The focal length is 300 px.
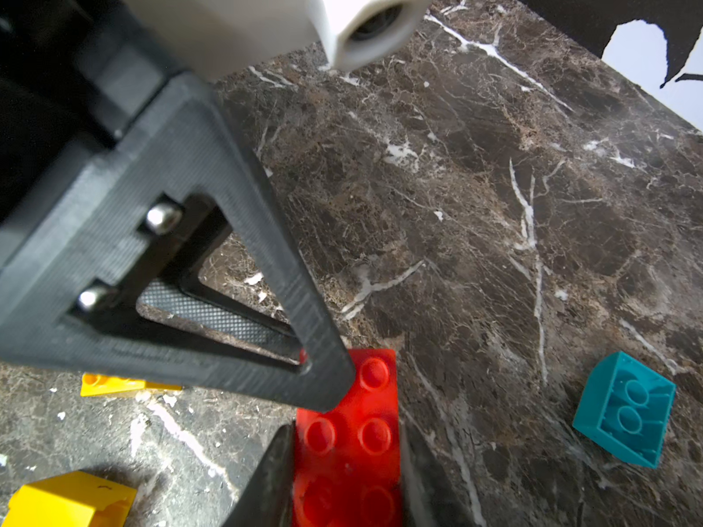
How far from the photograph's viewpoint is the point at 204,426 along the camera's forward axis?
17.3cm

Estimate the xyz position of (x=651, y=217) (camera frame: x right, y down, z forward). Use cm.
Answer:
(24.0, -3.4, 24.6)

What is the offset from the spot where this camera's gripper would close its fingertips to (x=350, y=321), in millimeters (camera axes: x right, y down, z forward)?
(1, -16, 107)

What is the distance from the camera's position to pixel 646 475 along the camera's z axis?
177mm

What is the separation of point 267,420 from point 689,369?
0.277m

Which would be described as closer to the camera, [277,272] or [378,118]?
[277,272]

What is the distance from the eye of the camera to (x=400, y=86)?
0.287 meters

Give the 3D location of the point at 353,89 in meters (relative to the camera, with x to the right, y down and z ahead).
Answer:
(0.001, -0.153, 0.283)

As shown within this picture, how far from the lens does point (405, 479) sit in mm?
80

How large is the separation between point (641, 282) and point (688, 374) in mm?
61

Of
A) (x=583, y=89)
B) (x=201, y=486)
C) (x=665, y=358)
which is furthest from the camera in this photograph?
(x=583, y=89)

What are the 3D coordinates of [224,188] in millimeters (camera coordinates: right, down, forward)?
(-27, -14, 61)

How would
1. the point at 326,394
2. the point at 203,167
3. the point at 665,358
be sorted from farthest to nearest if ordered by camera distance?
the point at 665,358 > the point at 326,394 > the point at 203,167

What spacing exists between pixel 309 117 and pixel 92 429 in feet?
0.864

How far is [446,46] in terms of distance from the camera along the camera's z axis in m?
0.311

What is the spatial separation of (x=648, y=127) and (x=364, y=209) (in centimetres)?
27.6

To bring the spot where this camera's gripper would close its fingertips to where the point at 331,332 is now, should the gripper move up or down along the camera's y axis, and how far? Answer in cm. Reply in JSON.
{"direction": "up", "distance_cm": 3.5}

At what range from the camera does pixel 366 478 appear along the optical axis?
0.080 m

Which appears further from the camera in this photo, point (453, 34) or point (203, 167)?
point (453, 34)

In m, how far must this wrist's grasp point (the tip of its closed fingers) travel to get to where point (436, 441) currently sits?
0.110

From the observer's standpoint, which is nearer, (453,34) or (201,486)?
(201,486)

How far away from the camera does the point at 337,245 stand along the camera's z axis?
8.73 inches

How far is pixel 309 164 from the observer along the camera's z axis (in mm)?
248

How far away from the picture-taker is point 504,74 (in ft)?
0.983

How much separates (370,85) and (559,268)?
0.723 ft

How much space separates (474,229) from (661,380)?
0.442ft

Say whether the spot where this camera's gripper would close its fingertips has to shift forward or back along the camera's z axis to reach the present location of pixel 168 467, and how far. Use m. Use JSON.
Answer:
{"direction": "forward", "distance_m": 0.070}
